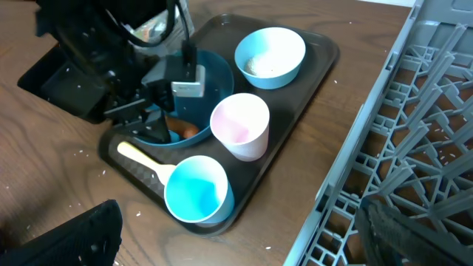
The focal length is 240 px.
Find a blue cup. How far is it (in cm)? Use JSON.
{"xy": [199, 199], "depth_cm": 33.5}
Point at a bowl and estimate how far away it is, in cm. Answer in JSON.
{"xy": [270, 52], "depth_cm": 44.8}
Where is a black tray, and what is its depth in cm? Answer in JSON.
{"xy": [225, 29], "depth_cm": 53.7}
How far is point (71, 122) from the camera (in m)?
0.500
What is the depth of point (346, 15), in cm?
47.9
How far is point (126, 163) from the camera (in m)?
0.411
